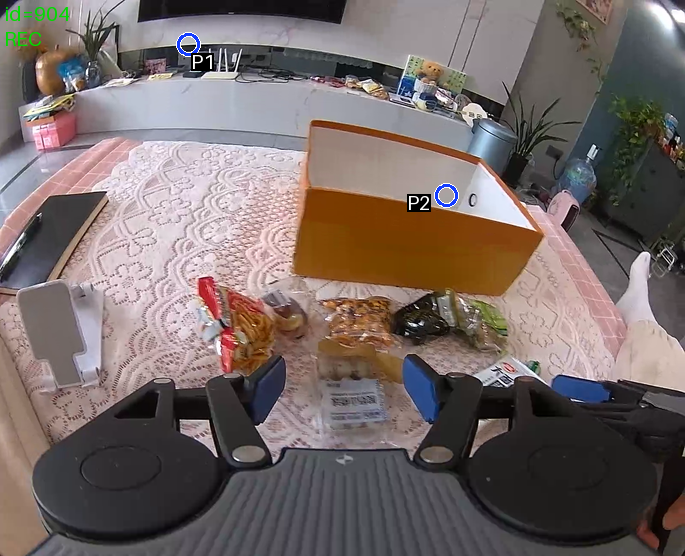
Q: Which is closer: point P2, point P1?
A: point P2
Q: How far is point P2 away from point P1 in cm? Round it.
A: 183cm
